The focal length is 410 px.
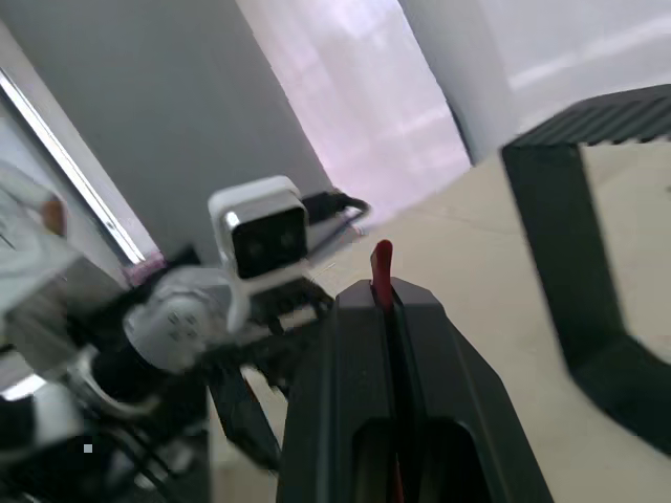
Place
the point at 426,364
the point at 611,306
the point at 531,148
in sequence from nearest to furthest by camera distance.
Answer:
the point at 426,364 → the point at 531,148 → the point at 611,306

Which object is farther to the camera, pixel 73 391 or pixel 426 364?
pixel 73 391

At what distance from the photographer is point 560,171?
0.204 meters

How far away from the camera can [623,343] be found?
25.8 centimetres

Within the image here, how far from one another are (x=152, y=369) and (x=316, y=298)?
0.152 metres

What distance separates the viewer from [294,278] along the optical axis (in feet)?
0.766

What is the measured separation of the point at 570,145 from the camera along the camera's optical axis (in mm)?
168

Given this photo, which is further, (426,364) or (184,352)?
(184,352)

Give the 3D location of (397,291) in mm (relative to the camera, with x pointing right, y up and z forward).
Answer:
(12, -9, 82)

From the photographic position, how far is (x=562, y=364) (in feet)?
0.869

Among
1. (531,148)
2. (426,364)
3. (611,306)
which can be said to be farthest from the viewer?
(611,306)

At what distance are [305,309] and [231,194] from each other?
0.076m

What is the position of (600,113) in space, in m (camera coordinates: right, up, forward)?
(0.111, 0.057, 0.171)

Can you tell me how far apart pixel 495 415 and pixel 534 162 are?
0.178 meters

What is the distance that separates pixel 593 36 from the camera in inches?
29.34

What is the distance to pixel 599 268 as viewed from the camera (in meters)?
0.232

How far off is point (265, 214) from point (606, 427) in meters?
0.217

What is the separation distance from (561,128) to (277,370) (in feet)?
0.608

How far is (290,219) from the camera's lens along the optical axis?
0.699ft

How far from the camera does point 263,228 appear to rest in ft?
0.680

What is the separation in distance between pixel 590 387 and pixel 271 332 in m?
0.193

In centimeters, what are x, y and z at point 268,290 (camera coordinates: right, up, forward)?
(-3.7, -2.3, 23.0)
